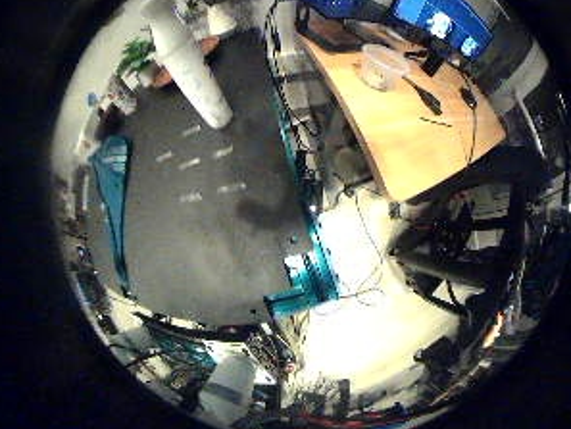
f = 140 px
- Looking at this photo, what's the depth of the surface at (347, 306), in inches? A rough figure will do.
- Estimated at 38in.
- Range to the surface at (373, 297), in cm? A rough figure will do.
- It's about 93cm away.
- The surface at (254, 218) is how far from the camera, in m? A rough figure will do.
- That's 0.21m.
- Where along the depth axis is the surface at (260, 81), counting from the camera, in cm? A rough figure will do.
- Depth: 22cm.
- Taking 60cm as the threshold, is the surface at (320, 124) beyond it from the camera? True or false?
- true
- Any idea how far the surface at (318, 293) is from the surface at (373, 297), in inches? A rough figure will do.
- Best guess: 42in.
